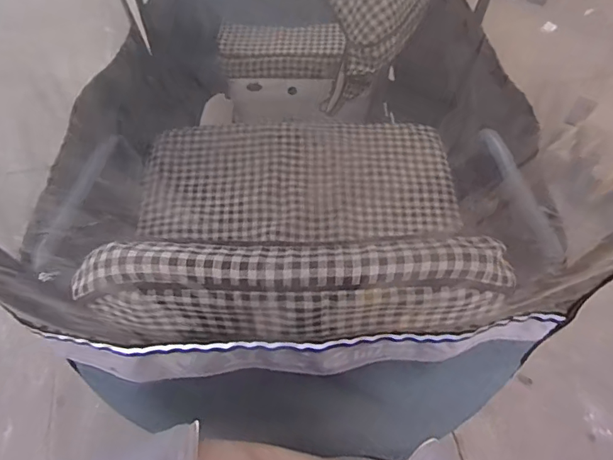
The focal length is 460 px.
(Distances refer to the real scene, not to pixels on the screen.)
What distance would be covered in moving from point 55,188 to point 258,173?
0.422m

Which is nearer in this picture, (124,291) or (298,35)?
(124,291)

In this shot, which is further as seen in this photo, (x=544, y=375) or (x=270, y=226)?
(x=544, y=375)

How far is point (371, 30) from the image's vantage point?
3.382ft

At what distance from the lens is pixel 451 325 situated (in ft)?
2.110

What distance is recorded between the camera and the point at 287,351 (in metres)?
0.663

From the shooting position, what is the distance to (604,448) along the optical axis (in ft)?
4.705

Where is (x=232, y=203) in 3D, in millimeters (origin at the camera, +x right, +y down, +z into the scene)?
(-161, -58, 1014)

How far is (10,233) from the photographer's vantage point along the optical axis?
66.4 cm

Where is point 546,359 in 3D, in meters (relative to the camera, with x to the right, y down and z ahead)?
(0.878, 0.473, 1.700)

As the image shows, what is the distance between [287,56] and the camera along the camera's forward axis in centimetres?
133.9

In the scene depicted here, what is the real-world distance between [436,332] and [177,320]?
356 millimetres

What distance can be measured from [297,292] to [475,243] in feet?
0.785

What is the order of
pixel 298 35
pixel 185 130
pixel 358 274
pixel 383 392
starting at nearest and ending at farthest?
pixel 358 274 → pixel 383 392 → pixel 185 130 → pixel 298 35

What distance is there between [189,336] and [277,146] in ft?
1.856

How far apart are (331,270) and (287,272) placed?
2.08 inches

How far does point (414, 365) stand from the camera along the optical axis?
0.888m

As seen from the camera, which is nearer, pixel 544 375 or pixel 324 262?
pixel 324 262

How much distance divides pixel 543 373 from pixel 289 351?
1.394 meters

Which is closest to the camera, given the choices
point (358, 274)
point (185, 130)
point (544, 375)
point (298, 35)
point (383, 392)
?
point (358, 274)

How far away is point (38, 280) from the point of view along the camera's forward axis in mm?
657

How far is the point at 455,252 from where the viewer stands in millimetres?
560

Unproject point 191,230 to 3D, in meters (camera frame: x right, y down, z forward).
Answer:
(-0.242, 0.001, 0.974)
